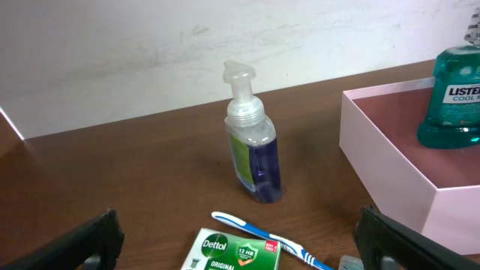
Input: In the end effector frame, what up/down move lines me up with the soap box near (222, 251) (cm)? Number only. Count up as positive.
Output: -13.2
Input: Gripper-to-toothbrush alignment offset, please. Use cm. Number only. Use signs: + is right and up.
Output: +5.6, -13.9
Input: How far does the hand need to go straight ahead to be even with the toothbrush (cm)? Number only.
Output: 9.8
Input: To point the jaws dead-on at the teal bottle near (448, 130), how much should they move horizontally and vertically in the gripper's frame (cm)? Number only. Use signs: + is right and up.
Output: +27.8, -6.3
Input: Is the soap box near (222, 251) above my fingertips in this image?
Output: no
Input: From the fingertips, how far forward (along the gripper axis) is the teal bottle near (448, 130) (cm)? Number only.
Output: 22.2
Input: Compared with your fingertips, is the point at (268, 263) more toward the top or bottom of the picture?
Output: bottom
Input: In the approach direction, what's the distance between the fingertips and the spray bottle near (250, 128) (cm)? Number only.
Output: 16.6
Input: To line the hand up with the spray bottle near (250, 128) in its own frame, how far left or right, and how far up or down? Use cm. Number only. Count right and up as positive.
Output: +1.1, -3.6
